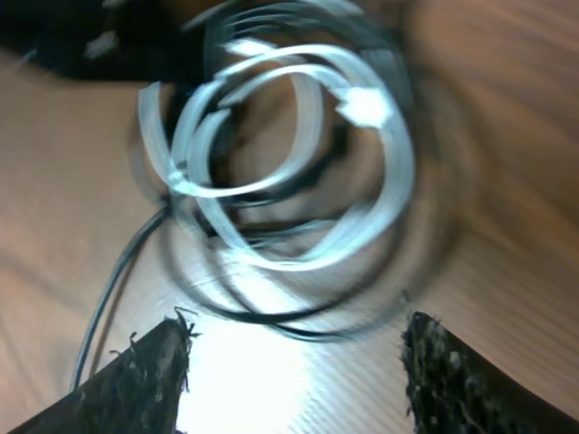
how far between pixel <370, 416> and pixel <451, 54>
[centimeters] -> 17 centimeters.
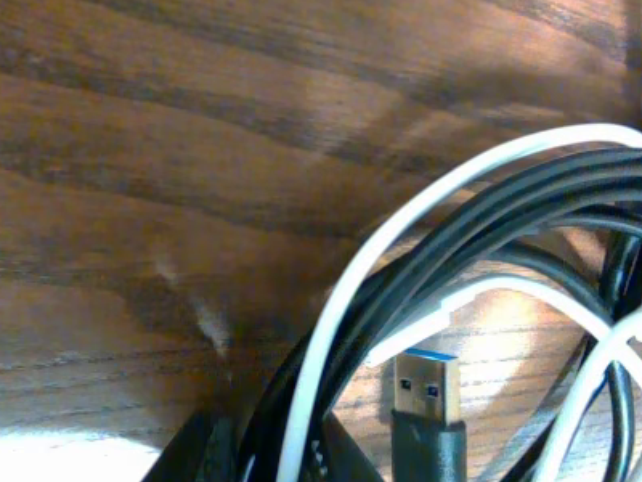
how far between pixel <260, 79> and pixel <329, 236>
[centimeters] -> 3 centimeters.
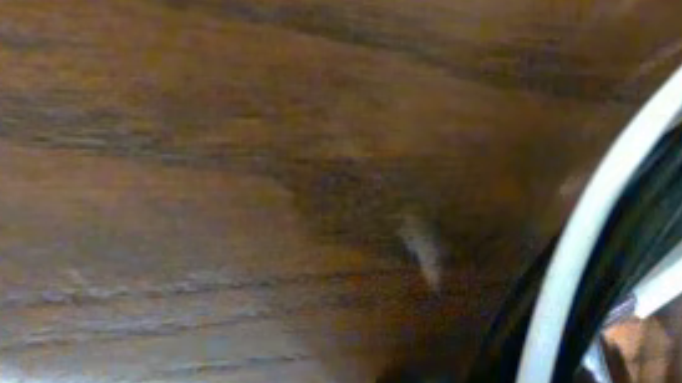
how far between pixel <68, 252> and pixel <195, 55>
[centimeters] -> 2 centimeters.
